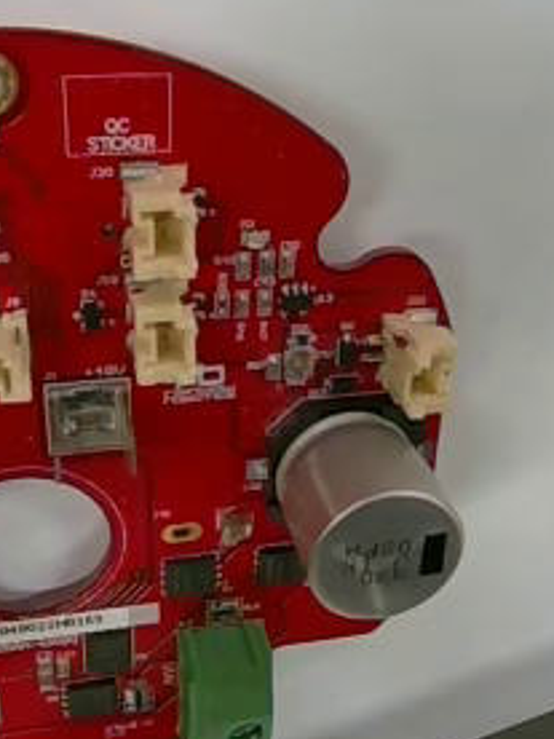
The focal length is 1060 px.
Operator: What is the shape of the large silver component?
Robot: The large silver component is cylindrical.
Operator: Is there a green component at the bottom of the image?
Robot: Yes, a green component is visible at the bottom of the image.
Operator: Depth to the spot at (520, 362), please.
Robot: 12.7 cm
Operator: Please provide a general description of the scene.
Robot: A red printed circuit board with a curved outline rests against a plain, pale surface. It carries several cream-coloured connectors, a large silver capacitor, a green terminal block and numerous small electronic components. The left and lower portions of the board extend beyond the frame.
